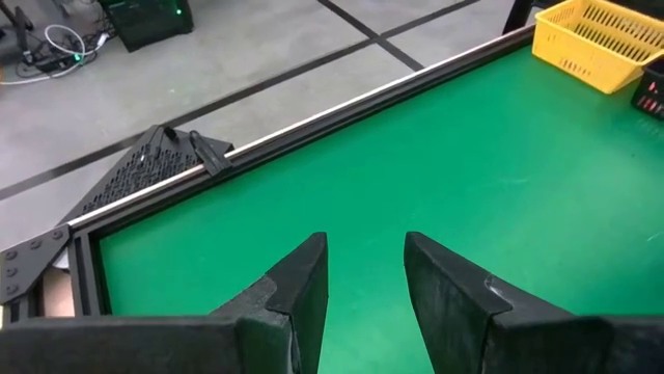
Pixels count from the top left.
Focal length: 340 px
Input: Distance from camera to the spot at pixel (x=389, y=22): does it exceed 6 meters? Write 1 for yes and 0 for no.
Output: 0
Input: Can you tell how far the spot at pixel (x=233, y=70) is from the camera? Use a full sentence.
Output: The image puts the spot at pixel (x=233, y=70) at a depth of 2.27 meters.
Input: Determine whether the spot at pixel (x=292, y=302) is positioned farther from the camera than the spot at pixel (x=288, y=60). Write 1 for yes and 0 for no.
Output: 0
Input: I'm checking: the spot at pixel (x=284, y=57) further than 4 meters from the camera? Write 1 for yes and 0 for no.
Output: 0
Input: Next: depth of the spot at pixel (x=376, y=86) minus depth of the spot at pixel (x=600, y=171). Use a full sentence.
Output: Along the optical axis, the spot at pixel (x=376, y=86) is offset behind the spot at pixel (x=600, y=171) by 1.67 meters.
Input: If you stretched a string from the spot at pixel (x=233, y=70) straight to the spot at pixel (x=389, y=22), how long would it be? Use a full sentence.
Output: The spot at pixel (x=233, y=70) and the spot at pixel (x=389, y=22) are 1.24 meters apart.
